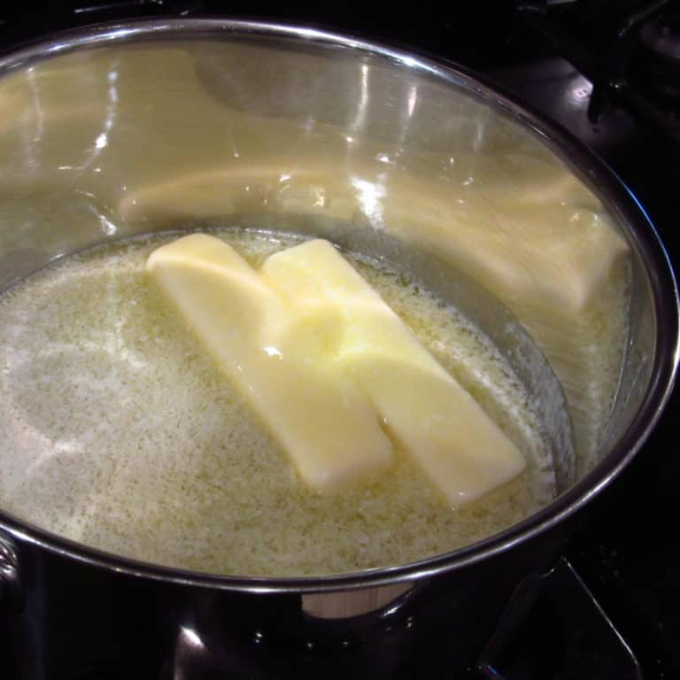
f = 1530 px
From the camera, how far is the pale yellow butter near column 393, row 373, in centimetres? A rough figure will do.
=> about 41 centimeters
